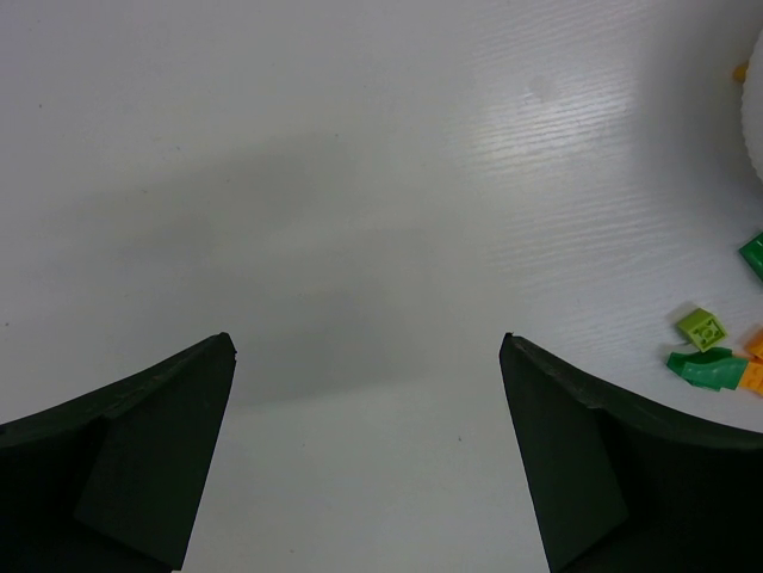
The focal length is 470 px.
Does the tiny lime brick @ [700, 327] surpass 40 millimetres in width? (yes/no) No
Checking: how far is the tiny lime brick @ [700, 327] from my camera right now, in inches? 10.0 inches
